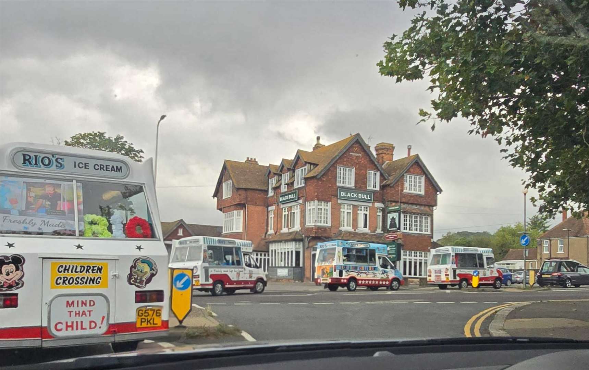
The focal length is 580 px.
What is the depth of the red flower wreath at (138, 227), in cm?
731.6
